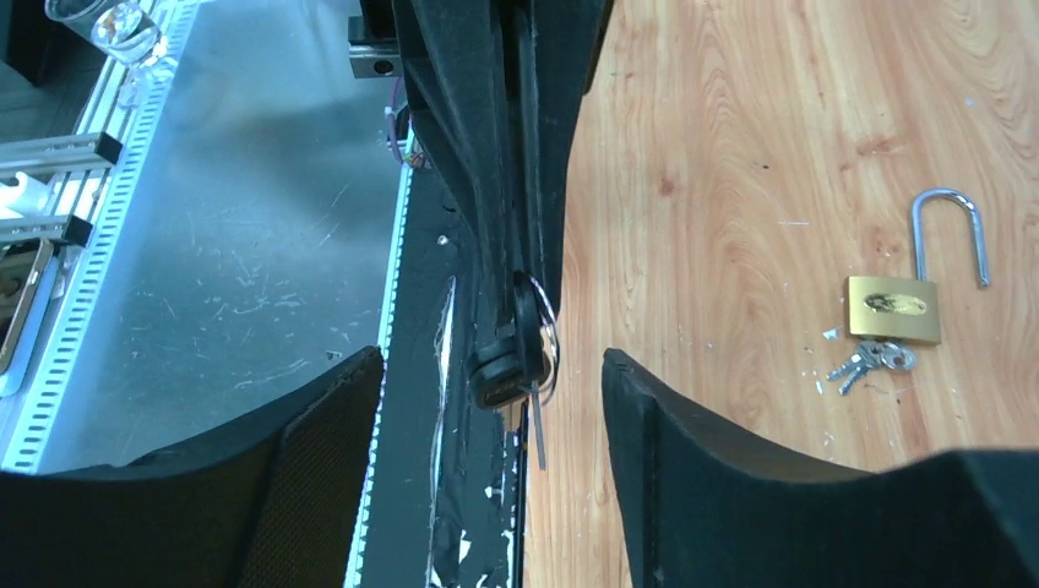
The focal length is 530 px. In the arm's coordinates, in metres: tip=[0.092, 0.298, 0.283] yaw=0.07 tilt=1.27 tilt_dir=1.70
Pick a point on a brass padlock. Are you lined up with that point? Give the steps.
Brass padlock: at (892, 303)
Where the gripper would land, going straight down: (495, 362)
Error right in the picture: about 0.230 m
Error up in the picture: about 0.096 m
Picture right, in the arm's axes = (cos(yaw), sin(yaw)) = (cos(0.07), sin(0.07)) = (0.998, 0.070)
Picture up, in the arm's axes = (-sin(yaw), cos(yaw)) = (-0.070, 0.998)
Move = error right * picture right + error up * picture up = 0.230 * (0.998, 0.070) + 0.096 * (-0.070, 0.998) = (0.223, 0.112) m
New position = tip + move = (0.092, 0.298) + (0.223, 0.112) = (0.315, 0.410) m
Distance to move = sqrt(0.223^2 + 0.112^2) = 0.250 m
Lined up (within 0.02 m)? 0.250 >= 0.02, so no
